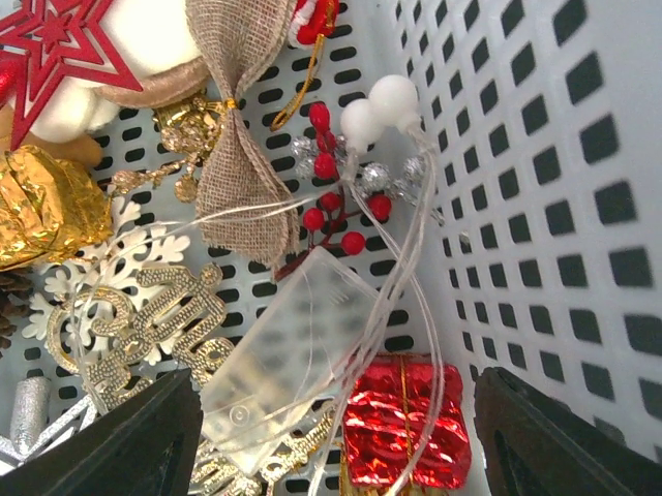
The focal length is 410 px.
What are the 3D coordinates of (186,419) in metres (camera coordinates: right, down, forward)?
(-0.030, 0.037, 0.087)

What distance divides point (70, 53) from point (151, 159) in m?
0.061

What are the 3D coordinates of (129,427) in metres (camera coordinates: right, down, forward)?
(-0.032, 0.029, 0.066)

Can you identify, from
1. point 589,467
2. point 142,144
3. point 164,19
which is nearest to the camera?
point 589,467

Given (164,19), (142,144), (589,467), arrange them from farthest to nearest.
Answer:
(142,144) > (164,19) > (589,467)

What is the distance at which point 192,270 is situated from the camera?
219mm

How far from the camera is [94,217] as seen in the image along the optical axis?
208 millimetres

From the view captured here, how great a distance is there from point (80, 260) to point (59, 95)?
84 mm

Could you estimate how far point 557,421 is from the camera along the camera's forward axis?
0.066 m

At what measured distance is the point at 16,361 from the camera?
219mm

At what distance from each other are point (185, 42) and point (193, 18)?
1.4 centimetres

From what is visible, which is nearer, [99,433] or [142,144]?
[99,433]

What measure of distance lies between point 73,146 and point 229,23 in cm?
10.6

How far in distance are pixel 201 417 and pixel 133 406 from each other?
2.9 centimetres

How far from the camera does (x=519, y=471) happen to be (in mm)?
79

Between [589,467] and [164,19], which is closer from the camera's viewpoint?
[589,467]

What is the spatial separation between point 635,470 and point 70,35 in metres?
0.244

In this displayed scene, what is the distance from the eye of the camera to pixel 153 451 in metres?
0.073

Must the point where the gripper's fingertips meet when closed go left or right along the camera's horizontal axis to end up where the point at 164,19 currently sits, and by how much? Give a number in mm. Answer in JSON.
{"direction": "left", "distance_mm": 76}

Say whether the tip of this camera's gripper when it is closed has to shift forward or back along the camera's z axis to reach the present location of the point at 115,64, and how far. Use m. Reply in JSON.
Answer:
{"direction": "forward", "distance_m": 0.088}

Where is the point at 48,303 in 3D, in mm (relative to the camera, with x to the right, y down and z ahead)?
(-153, 30, 219)

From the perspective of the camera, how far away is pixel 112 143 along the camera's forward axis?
227mm

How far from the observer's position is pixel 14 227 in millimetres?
189

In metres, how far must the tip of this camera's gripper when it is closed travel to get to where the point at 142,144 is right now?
0.192

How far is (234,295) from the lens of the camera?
21.7cm

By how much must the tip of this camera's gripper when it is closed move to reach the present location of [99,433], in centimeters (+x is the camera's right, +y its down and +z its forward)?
(-3.9, -0.4, -3.2)
